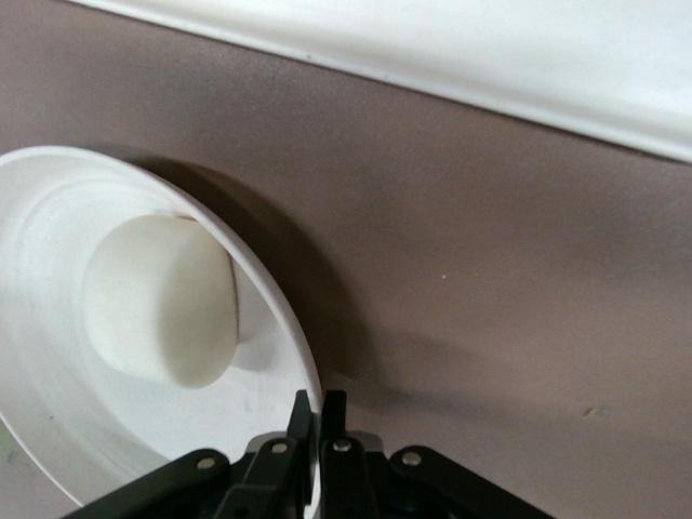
1. Please compute the straight-line distance between the plate near (43, 216) and the bun near (160, 300). Measure in centimeters. Round it. Format: JSON
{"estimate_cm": 9}
2. Which is closer: the plate, the bun? Format: JSON
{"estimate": "bun"}
3. Width of the bun please. Measure in centimeters. Round it. Format: JSON
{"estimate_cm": 5}
